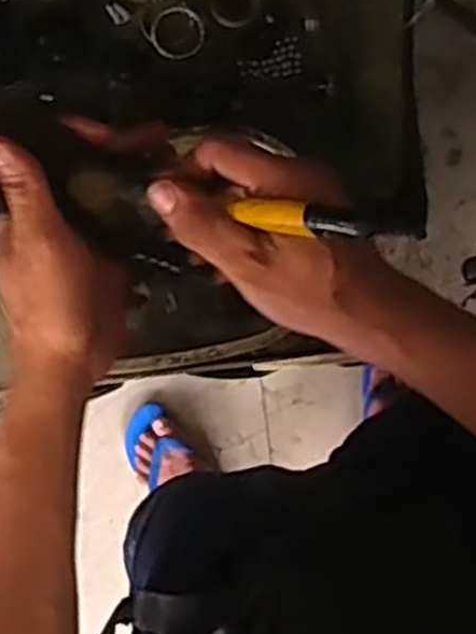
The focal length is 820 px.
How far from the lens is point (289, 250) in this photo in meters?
0.397

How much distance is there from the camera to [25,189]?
0.399 meters

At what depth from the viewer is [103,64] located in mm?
583

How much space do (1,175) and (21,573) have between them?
187 millimetres

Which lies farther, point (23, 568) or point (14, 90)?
point (14, 90)

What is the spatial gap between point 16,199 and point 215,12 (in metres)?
0.259

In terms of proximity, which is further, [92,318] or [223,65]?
[223,65]

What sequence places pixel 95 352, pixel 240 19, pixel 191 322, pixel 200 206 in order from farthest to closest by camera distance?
pixel 191 322, pixel 240 19, pixel 95 352, pixel 200 206

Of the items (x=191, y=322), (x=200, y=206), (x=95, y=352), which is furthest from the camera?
(x=191, y=322)

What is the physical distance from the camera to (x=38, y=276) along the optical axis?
404 millimetres

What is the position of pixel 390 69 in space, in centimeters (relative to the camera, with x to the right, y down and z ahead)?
(11.2, -18.2, 58.6)

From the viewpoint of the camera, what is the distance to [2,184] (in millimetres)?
402

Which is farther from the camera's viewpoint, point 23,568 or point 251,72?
point 251,72

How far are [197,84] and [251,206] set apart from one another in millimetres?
222

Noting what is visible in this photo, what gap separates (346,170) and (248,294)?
0.692 ft

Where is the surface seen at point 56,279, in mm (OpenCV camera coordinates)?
(-89, -19, 403)

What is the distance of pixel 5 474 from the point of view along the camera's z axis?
0.408 m

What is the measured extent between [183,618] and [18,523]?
184 millimetres

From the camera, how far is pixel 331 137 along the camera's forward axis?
58.4 cm

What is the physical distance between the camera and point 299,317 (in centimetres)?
41.3

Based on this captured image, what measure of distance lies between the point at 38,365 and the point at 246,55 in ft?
0.958

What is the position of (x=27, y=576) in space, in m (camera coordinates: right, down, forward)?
(-0.098, 0.118, 0.405)

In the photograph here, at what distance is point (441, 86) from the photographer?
59.4 centimetres
